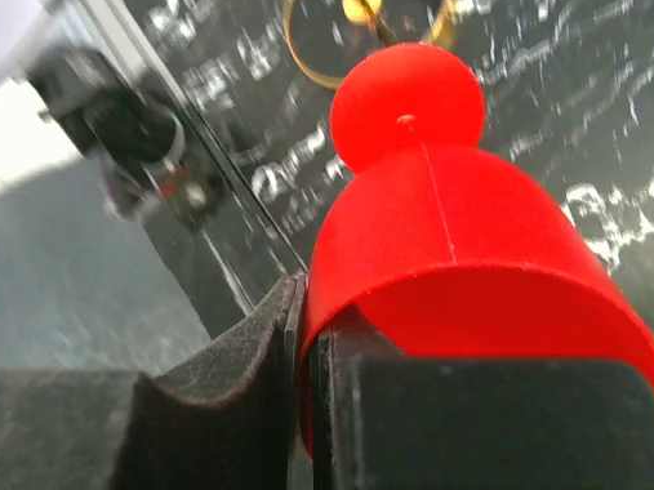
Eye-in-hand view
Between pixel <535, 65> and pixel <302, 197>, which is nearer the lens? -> pixel <535, 65>
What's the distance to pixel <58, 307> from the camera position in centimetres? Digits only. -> 60.2
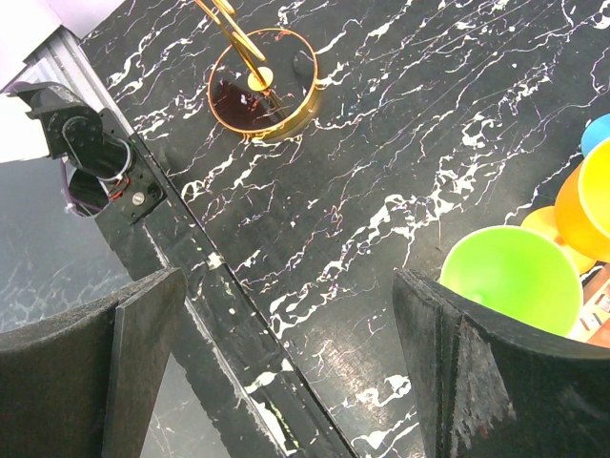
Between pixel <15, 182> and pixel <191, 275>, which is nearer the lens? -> pixel <191, 275>
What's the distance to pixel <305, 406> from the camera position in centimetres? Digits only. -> 41.3
